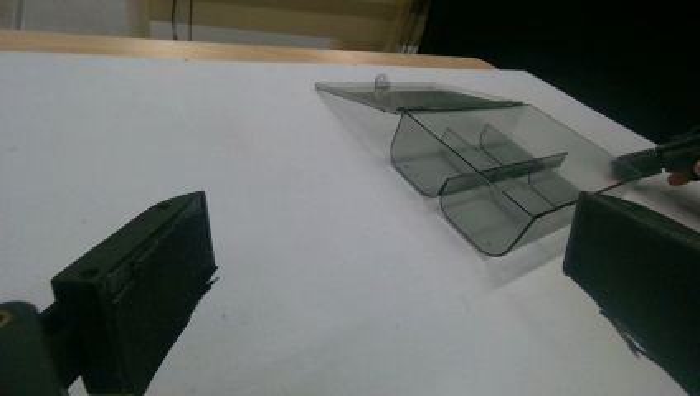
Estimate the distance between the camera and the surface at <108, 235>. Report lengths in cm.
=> 17.3 cm
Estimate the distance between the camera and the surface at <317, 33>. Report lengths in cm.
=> 160.8 cm
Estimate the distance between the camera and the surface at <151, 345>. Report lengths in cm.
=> 6.6 cm
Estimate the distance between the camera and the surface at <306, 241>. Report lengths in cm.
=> 20.4 cm
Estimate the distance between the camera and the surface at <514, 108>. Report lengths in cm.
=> 35.5 cm
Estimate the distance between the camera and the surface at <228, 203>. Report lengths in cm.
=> 21.1 cm
